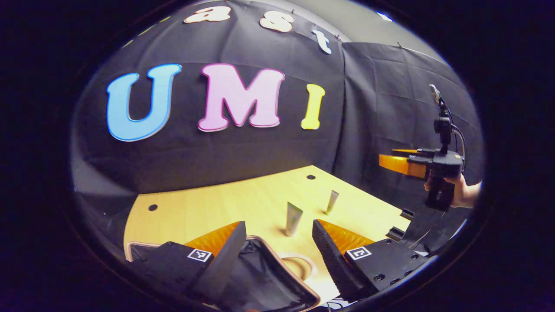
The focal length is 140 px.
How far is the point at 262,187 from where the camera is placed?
0.65m

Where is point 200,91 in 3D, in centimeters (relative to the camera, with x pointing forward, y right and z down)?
(38.3, -27.3, -27.1)

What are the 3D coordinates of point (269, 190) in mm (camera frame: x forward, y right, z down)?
(641, -38, 168)

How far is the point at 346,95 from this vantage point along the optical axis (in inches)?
32.17

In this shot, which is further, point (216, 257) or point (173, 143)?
point (173, 143)

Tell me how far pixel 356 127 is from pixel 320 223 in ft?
3.23

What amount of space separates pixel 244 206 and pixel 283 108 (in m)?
0.52

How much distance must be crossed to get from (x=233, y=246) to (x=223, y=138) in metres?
0.50

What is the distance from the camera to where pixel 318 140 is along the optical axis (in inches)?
32.65

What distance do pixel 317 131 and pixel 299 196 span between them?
0.45 m

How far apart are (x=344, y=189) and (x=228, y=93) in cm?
73.8

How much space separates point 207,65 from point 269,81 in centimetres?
26.7

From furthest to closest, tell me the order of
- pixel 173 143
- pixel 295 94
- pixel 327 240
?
pixel 295 94 > pixel 173 143 > pixel 327 240

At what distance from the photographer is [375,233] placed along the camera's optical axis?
1.123 feet

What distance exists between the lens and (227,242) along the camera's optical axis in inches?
3.51

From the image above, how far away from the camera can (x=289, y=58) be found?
490 mm

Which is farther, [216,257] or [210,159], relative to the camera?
[210,159]

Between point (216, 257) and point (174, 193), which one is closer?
point (216, 257)

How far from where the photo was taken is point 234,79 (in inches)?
16.59

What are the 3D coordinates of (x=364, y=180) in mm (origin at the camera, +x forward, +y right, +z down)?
(888, 658, 181)

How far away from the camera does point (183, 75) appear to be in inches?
12.38

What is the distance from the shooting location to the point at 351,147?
0.92 metres

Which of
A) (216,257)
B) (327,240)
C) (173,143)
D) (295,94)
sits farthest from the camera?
(295,94)
